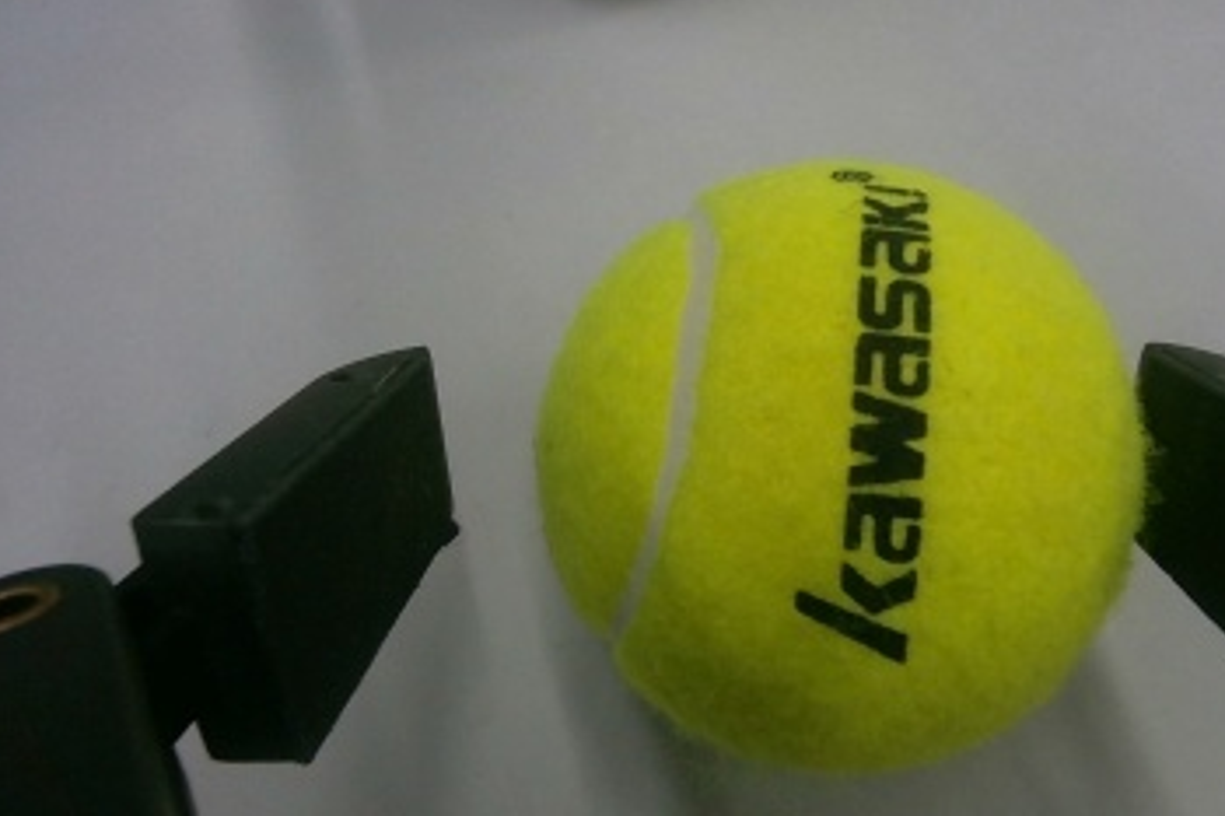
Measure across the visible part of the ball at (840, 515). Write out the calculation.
Actual span ≈ 5.9 cm
Edges: (840, 162), (840, 772)
Apparent span = 772 - 162 = 610 px
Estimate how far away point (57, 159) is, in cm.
15.6
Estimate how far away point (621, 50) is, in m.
0.16
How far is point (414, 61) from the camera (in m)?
0.16
